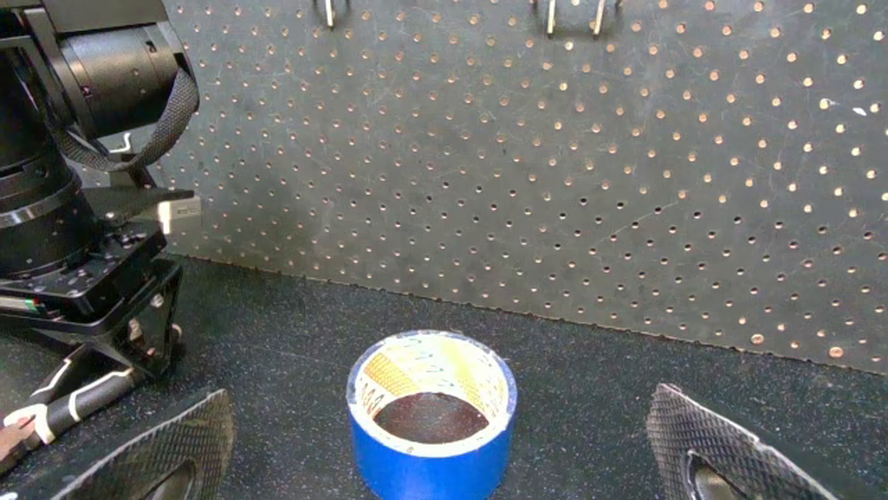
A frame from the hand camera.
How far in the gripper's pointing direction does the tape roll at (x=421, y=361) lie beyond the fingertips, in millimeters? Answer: Around 139 mm
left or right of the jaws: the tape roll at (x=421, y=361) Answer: Left
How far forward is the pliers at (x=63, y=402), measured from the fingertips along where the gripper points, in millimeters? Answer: Around 125 mm
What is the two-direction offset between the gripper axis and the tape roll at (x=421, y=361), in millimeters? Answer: 15 mm to the left, 114 mm down
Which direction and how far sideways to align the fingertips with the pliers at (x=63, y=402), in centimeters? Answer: 23.7 cm to the left
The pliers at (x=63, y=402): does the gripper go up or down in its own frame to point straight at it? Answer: Down
